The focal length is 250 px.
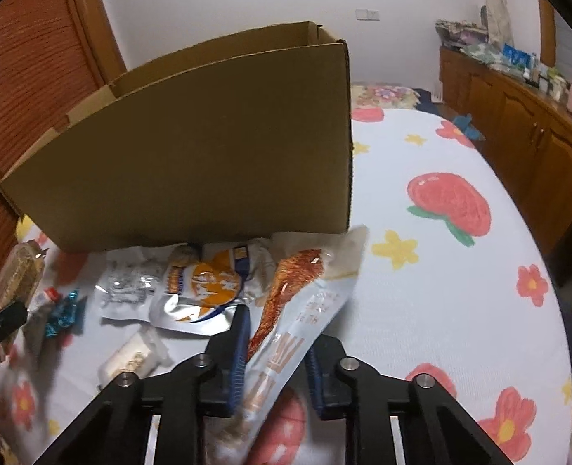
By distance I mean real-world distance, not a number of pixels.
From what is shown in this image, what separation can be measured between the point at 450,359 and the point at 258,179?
0.144 m

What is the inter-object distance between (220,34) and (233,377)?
206.9cm

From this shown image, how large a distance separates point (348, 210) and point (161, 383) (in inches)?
5.20

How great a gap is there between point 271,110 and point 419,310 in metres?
0.129

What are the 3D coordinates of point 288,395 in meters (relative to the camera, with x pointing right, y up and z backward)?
(0.002, -0.080, -0.108)

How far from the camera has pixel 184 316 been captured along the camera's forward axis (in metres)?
0.136

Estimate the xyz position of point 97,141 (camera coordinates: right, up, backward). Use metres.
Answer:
(-0.102, 0.052, -0.105)

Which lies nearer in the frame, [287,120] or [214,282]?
[287,120]

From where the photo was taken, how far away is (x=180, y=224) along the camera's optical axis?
0.537 ft

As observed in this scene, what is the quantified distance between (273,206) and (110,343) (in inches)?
5.85

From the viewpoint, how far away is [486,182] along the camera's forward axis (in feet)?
0.598

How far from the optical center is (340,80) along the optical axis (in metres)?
0.088

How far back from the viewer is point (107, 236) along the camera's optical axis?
0.177 metres

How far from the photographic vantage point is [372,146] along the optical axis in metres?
0.232

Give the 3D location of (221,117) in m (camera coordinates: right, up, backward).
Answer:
(-0.028, 0.051, -0.103)

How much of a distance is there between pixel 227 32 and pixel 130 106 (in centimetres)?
195.0

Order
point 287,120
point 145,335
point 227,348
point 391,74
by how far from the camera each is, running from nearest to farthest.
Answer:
point 227,348
point 287,120
point 145,335
point 391,74

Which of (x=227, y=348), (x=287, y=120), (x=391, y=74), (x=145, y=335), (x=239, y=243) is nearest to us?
(x=227, y=348)

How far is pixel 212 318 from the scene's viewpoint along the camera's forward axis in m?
0.136

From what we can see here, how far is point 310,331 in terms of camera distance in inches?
3.71

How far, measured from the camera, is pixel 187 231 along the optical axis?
169mm

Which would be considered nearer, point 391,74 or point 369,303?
point 369,303

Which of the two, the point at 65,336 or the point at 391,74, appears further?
the point at 391,74
